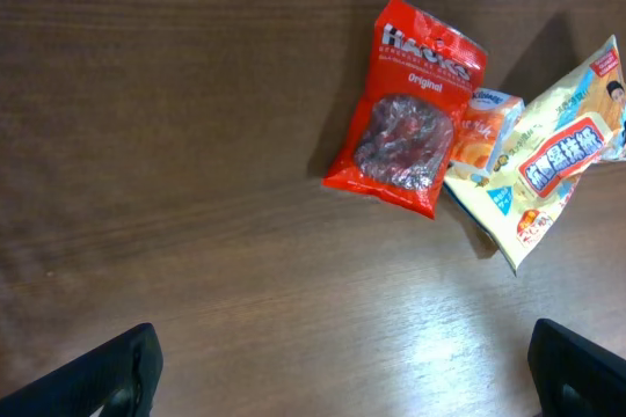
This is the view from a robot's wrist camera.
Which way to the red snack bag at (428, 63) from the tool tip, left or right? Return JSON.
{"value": "right"}
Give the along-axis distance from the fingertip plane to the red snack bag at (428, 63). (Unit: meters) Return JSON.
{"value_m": 0.264}
